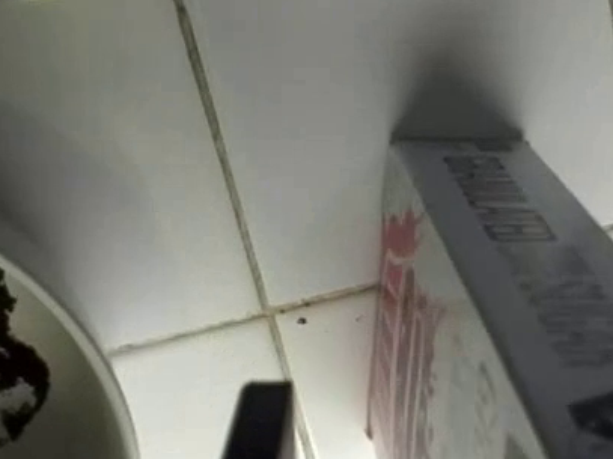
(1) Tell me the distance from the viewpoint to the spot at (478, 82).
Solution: 29.5 centimeters
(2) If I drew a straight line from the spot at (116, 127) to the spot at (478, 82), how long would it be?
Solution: 9.6 centimeters
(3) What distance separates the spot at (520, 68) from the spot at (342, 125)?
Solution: 5.0 centimeters
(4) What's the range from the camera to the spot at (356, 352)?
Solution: 32.2 centimeters
